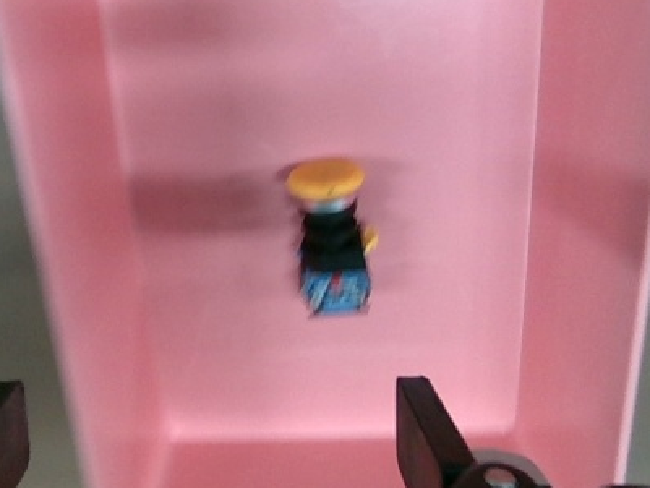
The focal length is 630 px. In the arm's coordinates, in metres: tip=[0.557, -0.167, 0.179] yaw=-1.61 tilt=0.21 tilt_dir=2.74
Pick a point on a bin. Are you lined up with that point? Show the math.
Bin: pixel (41, 208)
Where the gripper would land: (255, 164)
Gap right in the picture ≈ -0.082 m
Gap up in the picture ≈ 0.012 m, ignoring height (the point only appears below the landing spot because of the viewpoint)
Picture right, in the arm's axes = (cos(yaw), sin(yaw)) = (cos(-1.61), sin(-1.61)) = (-0.039, -0.999)
Picture up, in the arm's axes = (-sin(yaw), cos(yaw)) = (0.999, -0.039)
Move = gap right · picture right + gap up · picture up = -0.082 · (-0.039, -0.999) + 0.012 · (0.999, -0.039) = (0.015, 0.081) m
Goal = tip + move = (0.557, -0.167) + (0.015, 0.081) = (0.572, -0.086) m
Length of the move = √(0.015² + 0.081²) = 0.082 m
Lined up (within 0.02 m)? 0.082 ≥ 0.02, so no
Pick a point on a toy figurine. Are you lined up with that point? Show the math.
Toy figurine: pixel (331, 235)
Where the gripper would land: (255, 164)
Gap right in the picture ≈ 0.041 m
Gap up in the picture ≈ -0.030 m
Picture right, in the arm's axes = (cos(yaw), sin(yaw)) = (cos(-1.61), sin(-1.61)) = (-0.039, -0.999)
Picture up, in the arm's axes = (-sin(yaw), cos(yaw)) = (0.999, -0.039)
Move = gap right · picture right + gap up · picture up = 0.041 · (-0.039, -0.999) + (-0.030) · (0.999, -0.039) = (-0.032, -0.040) m
Goal = tip + move = (0.557, -0.167) + (-0.032, -0.040) = (0.525, -0.207) m
Length of the move = √((-0.032)² + (-0.040)²) = 0.051 m
Lined up (within 0.02 m)? 0.051 ≥ 0.02, so no
